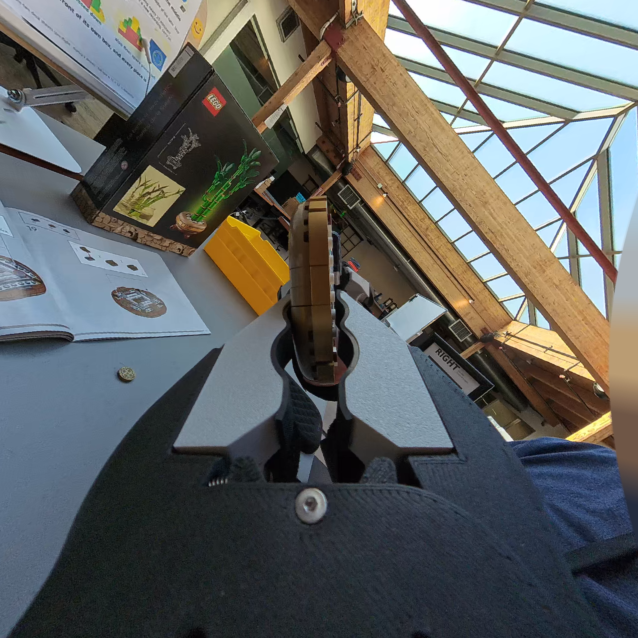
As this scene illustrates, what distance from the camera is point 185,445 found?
2.54 inches

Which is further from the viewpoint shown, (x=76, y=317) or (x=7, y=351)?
(x=76, y=317)

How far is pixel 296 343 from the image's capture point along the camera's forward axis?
0.116m

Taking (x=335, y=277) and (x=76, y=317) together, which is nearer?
(x=335, y=277)

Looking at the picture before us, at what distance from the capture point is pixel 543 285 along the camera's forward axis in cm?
411.3

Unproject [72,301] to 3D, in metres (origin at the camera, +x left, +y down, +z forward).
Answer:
(0.250, -0.018, 0.272)

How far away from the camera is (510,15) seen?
389.9 centimetres

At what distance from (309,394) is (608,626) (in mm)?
457

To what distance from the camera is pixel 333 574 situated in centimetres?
4.2

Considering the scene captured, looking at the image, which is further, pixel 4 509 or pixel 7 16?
pixel 7 16

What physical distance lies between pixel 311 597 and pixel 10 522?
21.8 centimetres

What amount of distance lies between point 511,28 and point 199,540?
6.567m

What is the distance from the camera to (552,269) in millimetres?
4072

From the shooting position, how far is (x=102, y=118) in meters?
2.518

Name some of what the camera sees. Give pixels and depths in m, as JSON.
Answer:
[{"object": "bin", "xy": [248, 262], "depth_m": 0.629}, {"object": "table", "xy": [52, 431], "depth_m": 0.192}, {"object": "open booklet", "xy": [103, 297], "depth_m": 0.309}, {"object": "box", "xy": [172, 165], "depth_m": 0.380}]

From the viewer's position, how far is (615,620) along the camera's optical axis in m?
0.182

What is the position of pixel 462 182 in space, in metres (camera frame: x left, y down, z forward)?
(-2.178, -2.068, 4.057)

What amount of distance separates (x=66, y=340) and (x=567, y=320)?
18.459 feet
